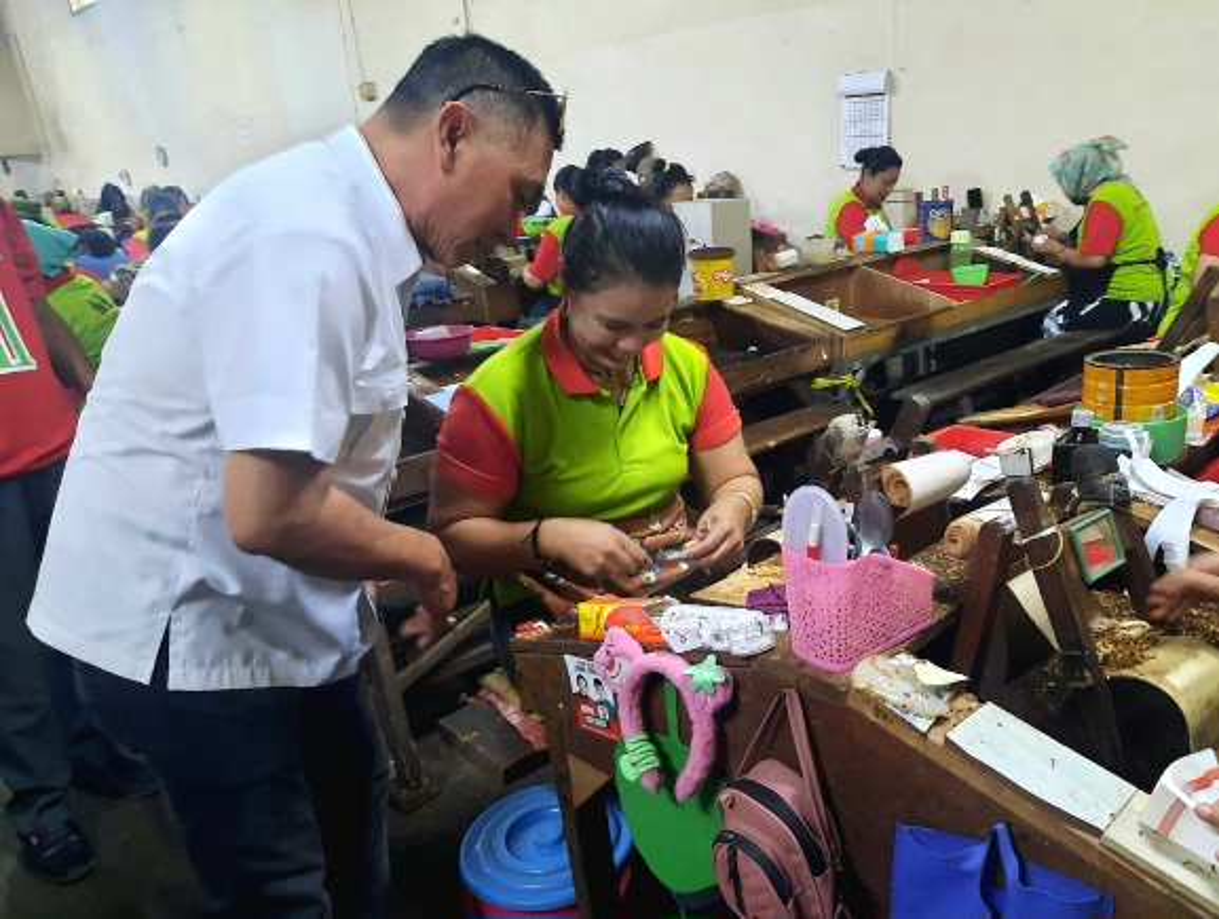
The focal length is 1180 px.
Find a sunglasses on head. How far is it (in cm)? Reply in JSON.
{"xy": [520, 91], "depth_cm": 156.4}
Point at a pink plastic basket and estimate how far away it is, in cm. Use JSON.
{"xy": [854, 607], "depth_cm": 148.6}
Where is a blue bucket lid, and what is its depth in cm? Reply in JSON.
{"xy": [529, 852], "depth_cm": 220.4}
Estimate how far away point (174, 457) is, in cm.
153.7
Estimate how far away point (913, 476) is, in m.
1.639
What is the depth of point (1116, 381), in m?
2.070
